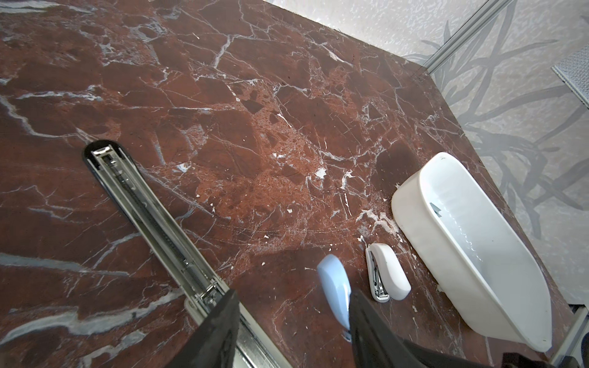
Sorting the small white stapler at (389,274) and the long beige stapler at (149,207) by pixel row counted from the top, smallest first, which ends up first in the list: the small white stapler at (389,274) or the long beige stapler at (149,207)? the long beige stapler
If this photo were mirrored by mistake, on which side of the small blue stapler at (335,286) would the long beige stapler at (149,207) appear, right or left? right
If I tell you to grab whichever is farther left in the image, which do you take, the small white stapler at (389,274) or the long beige stapler at (149,207)? the long beige stapler
Turn this picture through a half turn: is the small white stapler at (389,274) then on the right or left of it? left
